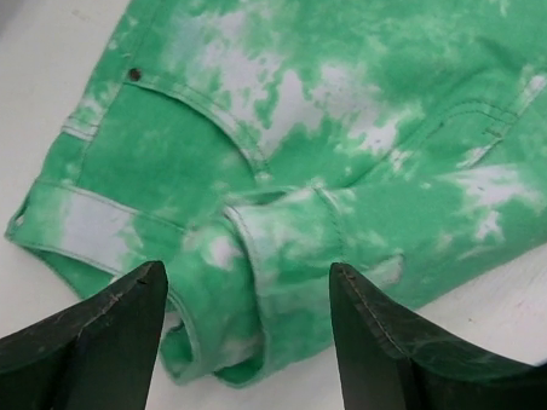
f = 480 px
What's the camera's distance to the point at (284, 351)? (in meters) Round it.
0.21

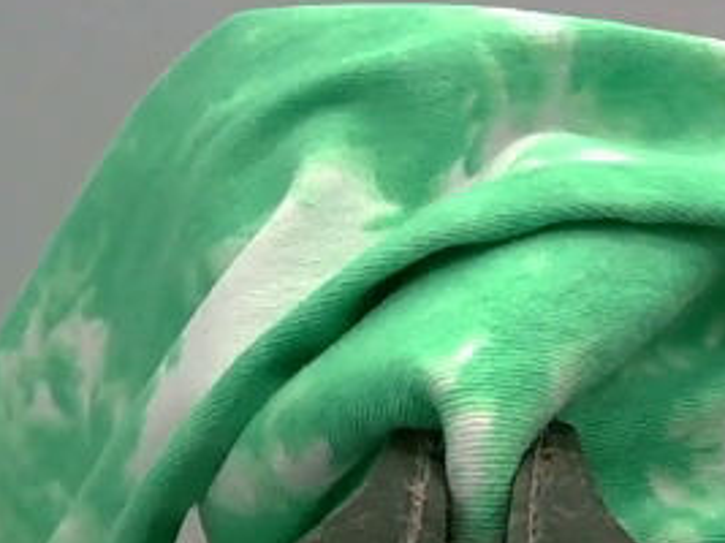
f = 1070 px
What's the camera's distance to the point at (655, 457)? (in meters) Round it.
0.14

